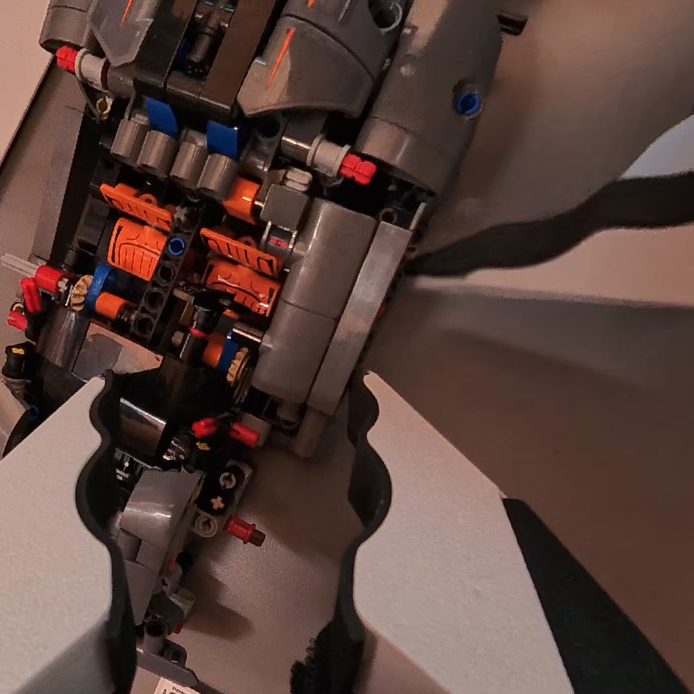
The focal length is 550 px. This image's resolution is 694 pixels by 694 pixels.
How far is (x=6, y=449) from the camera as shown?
140 mm

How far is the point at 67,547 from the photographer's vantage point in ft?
0.232

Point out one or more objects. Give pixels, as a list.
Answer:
- lego car (219, 218)

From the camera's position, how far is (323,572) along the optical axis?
0.181 metres

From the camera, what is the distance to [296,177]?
0.138 metres

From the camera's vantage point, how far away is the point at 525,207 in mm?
185

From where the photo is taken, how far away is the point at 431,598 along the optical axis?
0.073 meters

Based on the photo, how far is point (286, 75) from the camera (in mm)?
125

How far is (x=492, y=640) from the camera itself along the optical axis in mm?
68
